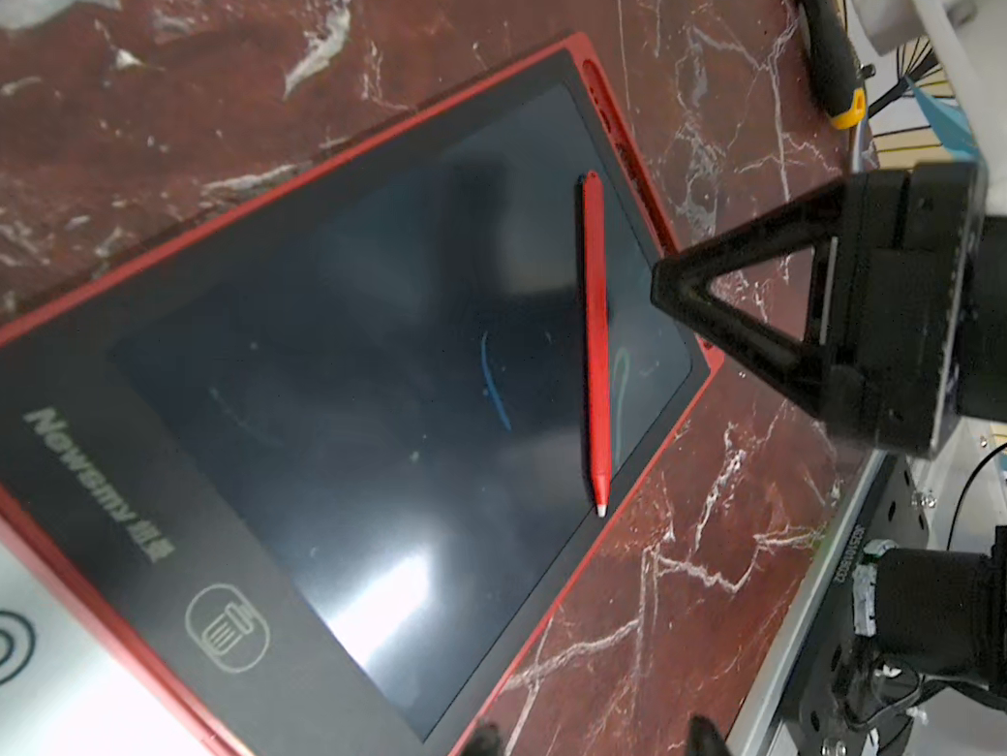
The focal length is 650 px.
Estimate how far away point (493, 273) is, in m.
0.211
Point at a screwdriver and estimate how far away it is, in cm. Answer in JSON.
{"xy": [837, 78], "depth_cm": 39.4}
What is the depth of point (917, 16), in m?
0.176
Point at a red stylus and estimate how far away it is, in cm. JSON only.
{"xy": [591, 182], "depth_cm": 24.7}
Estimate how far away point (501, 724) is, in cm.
20.1
